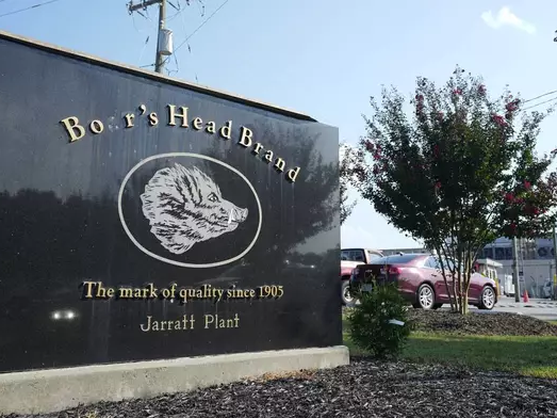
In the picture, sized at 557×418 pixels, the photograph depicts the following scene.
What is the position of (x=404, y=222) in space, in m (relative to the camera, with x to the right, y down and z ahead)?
(2.74, 0.29, 11.81)

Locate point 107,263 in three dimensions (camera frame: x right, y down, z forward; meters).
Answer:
(-1.47, 0.47, 4.52)

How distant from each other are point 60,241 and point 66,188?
44 cm

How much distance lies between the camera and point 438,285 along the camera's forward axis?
14256 mm

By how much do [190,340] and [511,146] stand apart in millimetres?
8669

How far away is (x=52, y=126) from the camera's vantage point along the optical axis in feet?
14.3

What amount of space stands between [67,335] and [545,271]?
59.1 meters

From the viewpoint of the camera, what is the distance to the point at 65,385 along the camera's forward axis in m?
4.13

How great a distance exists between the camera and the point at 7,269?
400cm

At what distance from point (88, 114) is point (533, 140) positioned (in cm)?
971

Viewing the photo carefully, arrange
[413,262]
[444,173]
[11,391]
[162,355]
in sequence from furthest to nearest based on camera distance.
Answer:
[413,262], [444,173], [162,355], [11,391]

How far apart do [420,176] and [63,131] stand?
27.2ft

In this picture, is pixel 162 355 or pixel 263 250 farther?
pixel 263 250

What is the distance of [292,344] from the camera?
5.81 meters

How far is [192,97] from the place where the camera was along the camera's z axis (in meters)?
5.35

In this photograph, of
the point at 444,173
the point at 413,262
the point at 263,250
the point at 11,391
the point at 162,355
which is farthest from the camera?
the point at 413,262

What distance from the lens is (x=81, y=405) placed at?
418 cm

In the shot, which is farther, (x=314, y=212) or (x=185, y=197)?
(x=314, y=212)

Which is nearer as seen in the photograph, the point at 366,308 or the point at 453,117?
the point at 366,308

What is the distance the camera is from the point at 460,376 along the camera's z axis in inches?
209

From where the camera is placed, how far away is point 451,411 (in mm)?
3940

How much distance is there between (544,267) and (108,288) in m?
58.4

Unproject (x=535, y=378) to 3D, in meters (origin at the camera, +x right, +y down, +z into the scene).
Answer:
(2.57, 1.69, 5.47)
